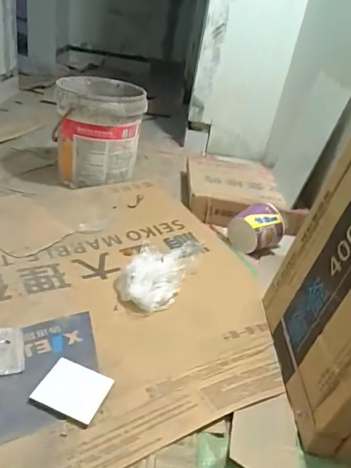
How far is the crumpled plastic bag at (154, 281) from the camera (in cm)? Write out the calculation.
Edge pixels: (188, 241), (146, 312)
Real span ≈ 21.4 cm
Span in pixels = √((188 − 146)² + (312 − 241)²) = 82 px
Focal length ≈ 410 px
Depth = focal length × real span / span in pixels = 410 × 21.4 / 82 = 107.0 cm
